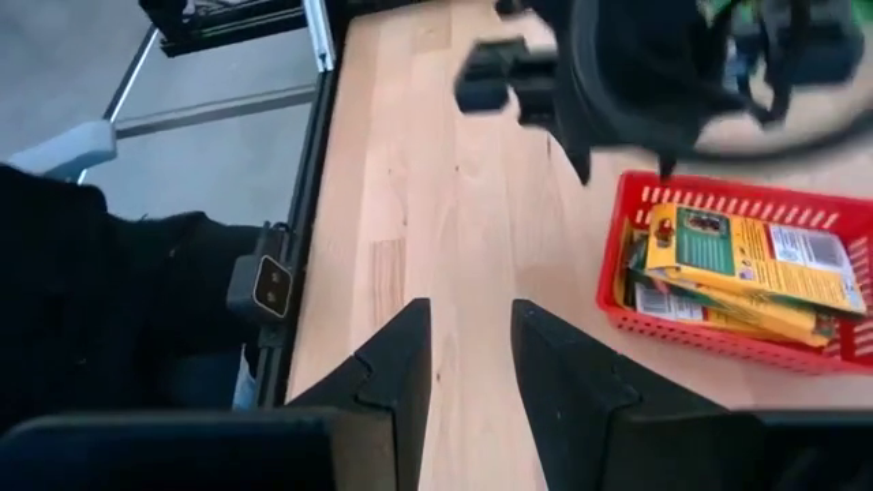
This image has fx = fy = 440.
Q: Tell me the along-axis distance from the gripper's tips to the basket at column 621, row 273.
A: ~21.0 cm
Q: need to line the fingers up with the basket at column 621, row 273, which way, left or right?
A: right
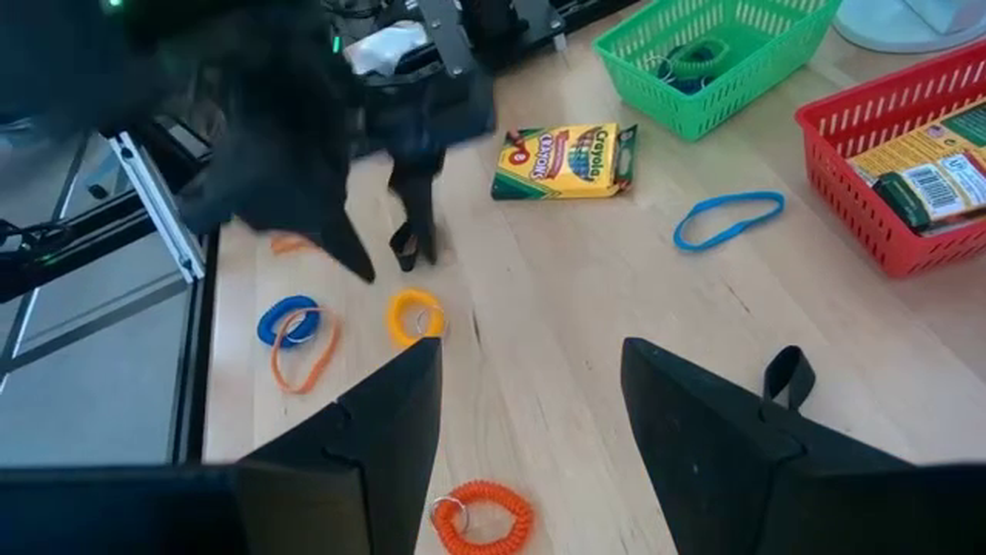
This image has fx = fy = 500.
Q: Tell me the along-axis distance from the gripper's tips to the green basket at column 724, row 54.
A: ~35.0 cm
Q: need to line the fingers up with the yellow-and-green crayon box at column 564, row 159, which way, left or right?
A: right
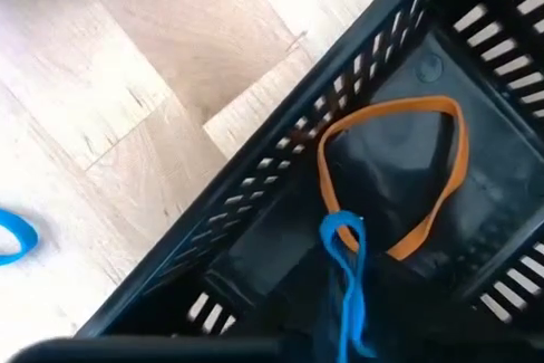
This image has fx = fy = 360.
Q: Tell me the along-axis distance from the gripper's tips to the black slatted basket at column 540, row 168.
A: ~3.6 cm
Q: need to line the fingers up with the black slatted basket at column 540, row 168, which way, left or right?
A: right
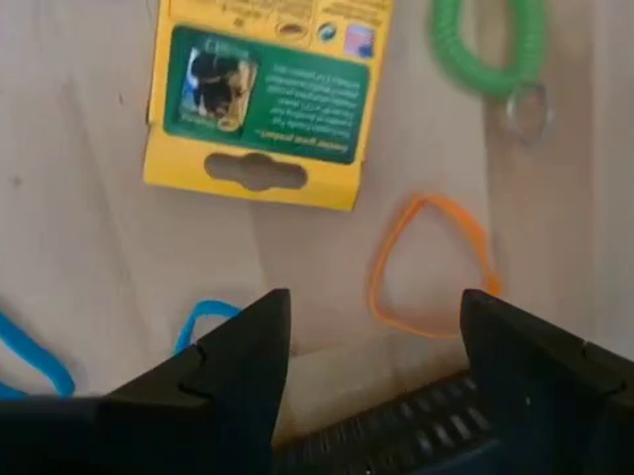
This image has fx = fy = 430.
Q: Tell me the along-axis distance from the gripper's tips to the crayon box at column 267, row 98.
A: ~4.8 cm
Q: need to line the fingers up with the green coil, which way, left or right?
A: right
